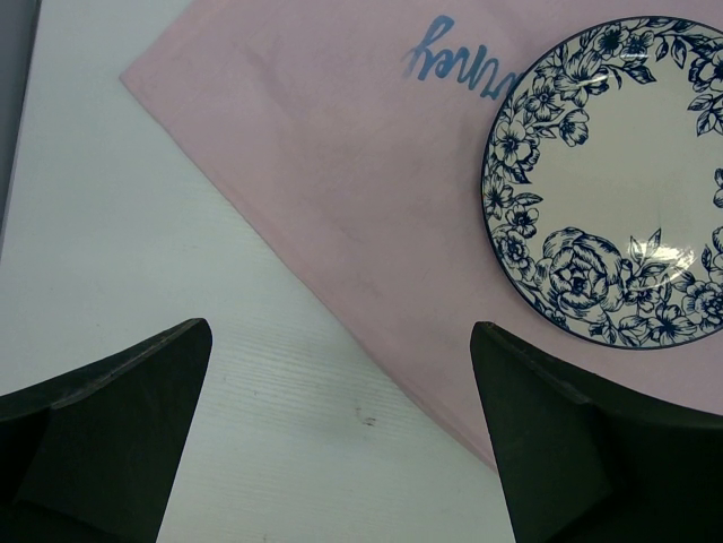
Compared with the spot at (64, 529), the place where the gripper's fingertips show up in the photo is higher.
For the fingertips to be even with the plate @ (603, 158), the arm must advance 17 centimetres.
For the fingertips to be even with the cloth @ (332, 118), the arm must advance 20 centimetres.
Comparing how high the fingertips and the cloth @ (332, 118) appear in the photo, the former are lower.
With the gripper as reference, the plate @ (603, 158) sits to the right.
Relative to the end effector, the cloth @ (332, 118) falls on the left.
